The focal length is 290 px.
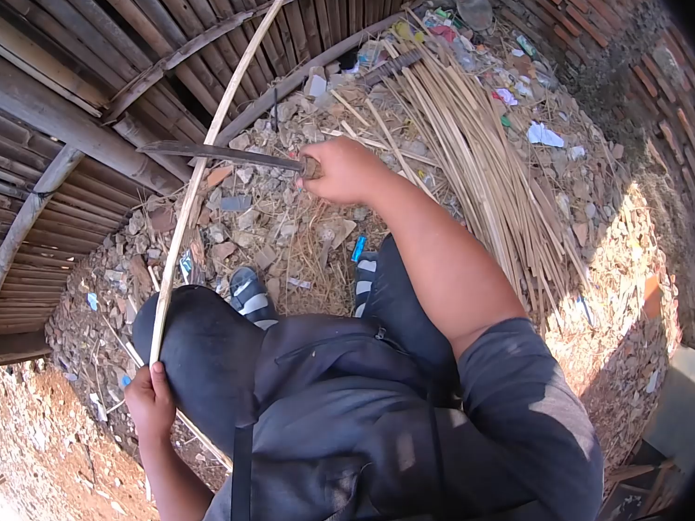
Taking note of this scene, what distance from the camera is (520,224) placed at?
0.721 meters

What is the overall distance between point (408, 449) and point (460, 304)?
0.536 ft

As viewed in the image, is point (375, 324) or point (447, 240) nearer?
point (447, 240)

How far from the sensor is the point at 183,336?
1.123ft

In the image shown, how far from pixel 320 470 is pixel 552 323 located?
2.931 ft

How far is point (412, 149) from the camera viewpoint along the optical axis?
2.551 feet

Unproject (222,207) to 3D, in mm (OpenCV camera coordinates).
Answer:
(-345, -150, 734)

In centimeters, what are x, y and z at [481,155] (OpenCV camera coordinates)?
(40.6, -30.7, 74.8)

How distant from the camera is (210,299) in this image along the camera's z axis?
397 millimetres

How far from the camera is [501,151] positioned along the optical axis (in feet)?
2.414

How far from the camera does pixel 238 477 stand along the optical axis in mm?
193

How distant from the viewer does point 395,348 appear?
1.248 feet

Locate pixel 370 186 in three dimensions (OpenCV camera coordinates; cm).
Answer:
(2.8, -8.8, 33.7)

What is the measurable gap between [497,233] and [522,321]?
0.545 m

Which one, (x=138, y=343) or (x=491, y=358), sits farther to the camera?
(x=138, y=343)

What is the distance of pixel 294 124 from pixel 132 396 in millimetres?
781

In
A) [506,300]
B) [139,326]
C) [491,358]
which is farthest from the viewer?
[139,326]

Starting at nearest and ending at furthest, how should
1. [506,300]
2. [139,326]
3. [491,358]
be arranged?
[491,358] < [506,300] < [139,326]

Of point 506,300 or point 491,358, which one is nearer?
point 491,358

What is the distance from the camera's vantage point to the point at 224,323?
0.393 metres

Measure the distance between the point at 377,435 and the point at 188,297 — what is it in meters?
0.313

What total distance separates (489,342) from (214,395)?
362 millimetres

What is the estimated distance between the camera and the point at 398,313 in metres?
0.406
